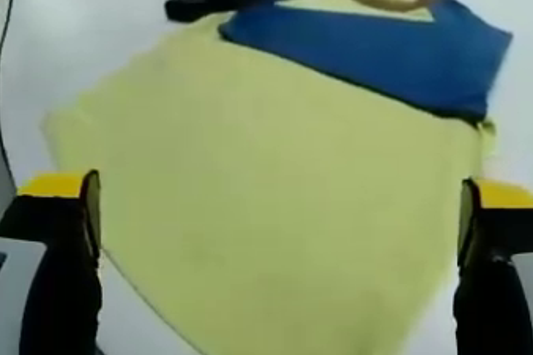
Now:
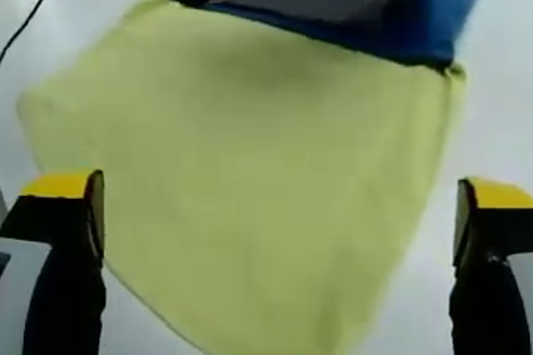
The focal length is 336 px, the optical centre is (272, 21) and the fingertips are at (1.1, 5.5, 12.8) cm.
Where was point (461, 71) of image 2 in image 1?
[491, 125]
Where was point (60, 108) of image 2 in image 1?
[87, 130]
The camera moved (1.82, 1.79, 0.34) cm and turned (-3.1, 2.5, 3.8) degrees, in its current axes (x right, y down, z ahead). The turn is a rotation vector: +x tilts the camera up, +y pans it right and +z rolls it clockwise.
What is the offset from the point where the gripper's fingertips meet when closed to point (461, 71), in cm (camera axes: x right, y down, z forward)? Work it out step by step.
Match in image 1: (491, 125)
Lens distortion: too large to triangulate
Depth ≈ 22.5 cm
Right of the camera ≈ 14.4 cm
Down from the camera ≈ 3.8 cm
From the fingertips = (right, down, depth) - fingertips = (14.4, 3.8, 22.5) - (1.1, 5.5, 12.8) = (13.3, -1.7, 9.7) cm
Between the fingers? no
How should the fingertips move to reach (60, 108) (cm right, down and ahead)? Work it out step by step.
Match in image 1: (87, 130)
Lens distortion: too large to triangulate
Depth ≈ 26.9 cm
Right of the camera ≈ -20.4 cm
Down from the camera ≈ 8.3 cm
From the fingertips = (right, down, depth) - fingertips = (-20.4, 8.3, 26.9) - (1.1, 5.5, 12.8) = (-21.5, 2.8, 14.1) cm
Between the fingers? no
